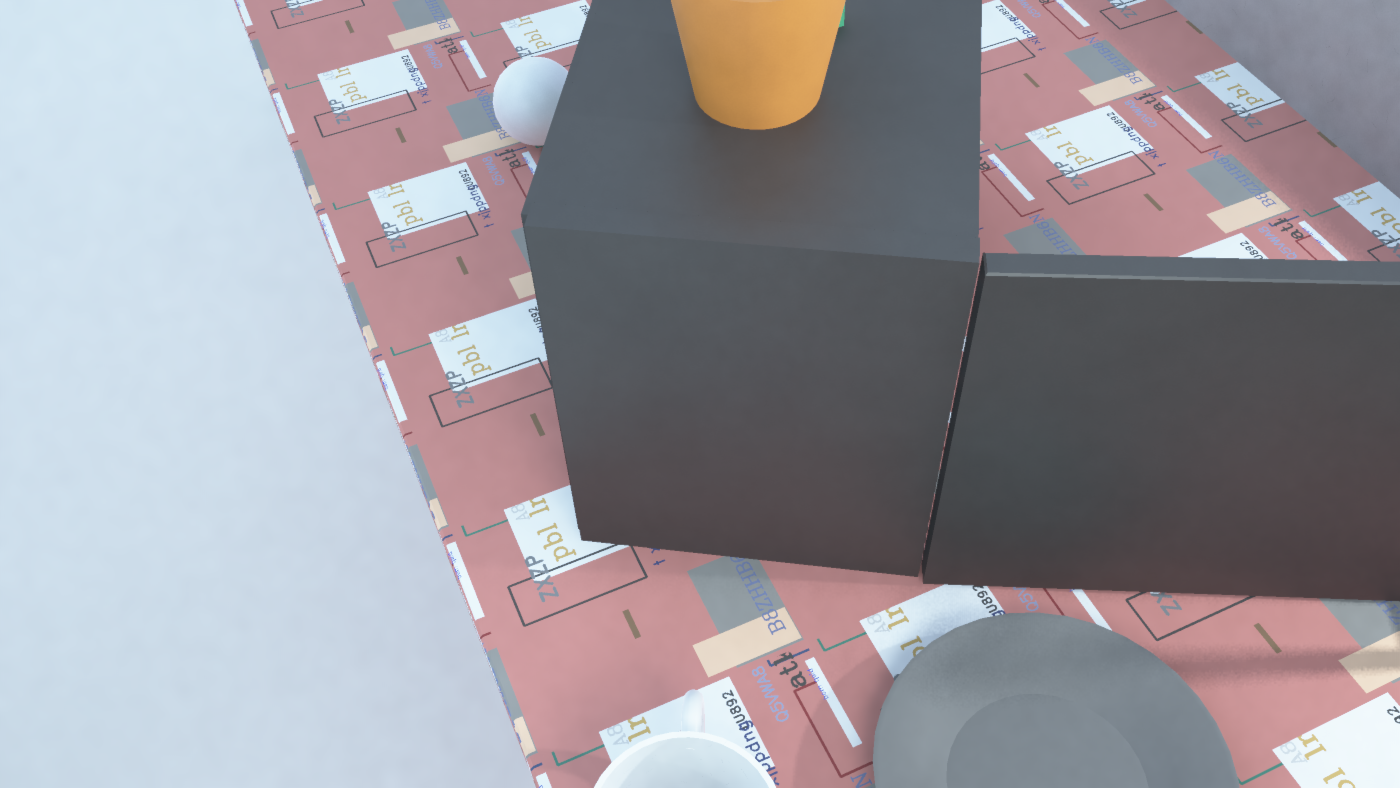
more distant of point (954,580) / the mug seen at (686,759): point (954,580)
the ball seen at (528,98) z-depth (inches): 38
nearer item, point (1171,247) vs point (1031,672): point (1031,672)
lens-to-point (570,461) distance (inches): 29
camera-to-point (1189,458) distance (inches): 26
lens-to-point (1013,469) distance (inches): 26
